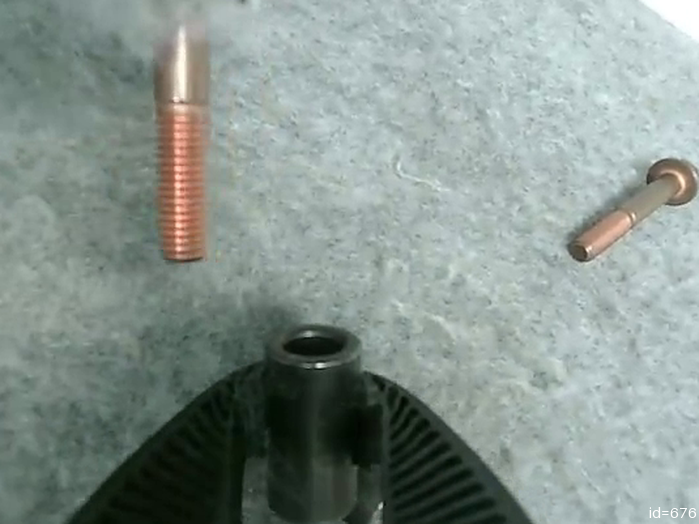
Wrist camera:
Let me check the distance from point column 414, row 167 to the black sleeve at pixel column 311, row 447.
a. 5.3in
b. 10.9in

a. 5.3in

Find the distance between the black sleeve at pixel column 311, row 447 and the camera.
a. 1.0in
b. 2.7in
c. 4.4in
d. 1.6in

c. 4.4in

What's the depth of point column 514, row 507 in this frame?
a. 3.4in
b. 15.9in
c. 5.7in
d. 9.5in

a. 3.4in

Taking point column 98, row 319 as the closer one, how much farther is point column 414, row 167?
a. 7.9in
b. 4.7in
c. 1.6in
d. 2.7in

d. 2.7in

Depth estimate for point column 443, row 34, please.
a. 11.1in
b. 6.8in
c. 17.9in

a. 11.1in

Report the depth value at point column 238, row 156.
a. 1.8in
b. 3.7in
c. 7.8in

c. 7.8in

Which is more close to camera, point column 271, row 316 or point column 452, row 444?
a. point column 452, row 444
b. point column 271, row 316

a. point column 452, row 444

